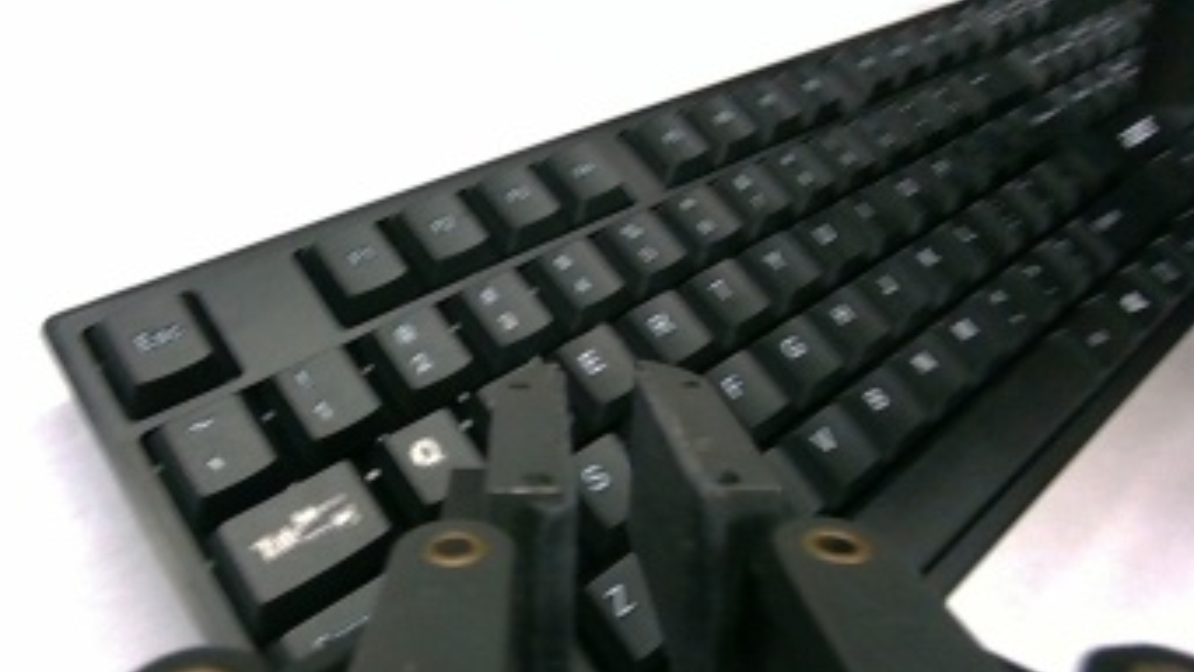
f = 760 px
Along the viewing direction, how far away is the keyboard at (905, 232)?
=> 19.1 centimetres
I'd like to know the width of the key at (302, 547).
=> 2.4 centimetres
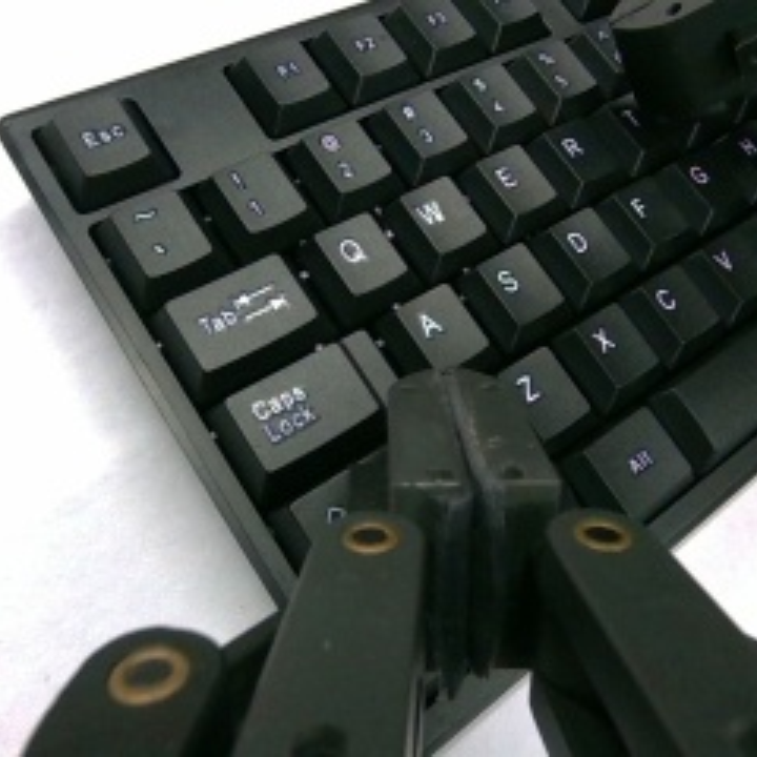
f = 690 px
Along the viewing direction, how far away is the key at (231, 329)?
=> 11.1 centimetres
